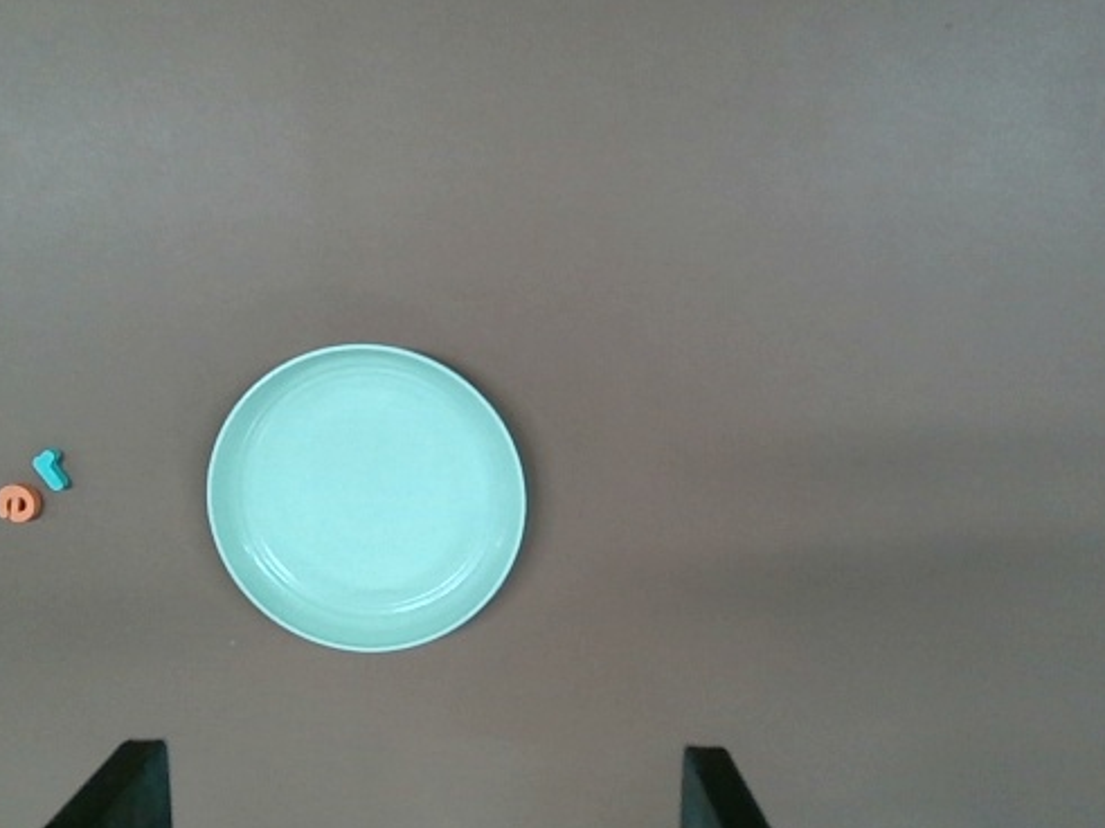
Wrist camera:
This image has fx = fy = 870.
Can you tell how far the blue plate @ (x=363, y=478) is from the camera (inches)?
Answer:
Somewhere near 22.0 inches.
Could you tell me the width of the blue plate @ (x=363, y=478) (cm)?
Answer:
Just about 19.8 centimetres.
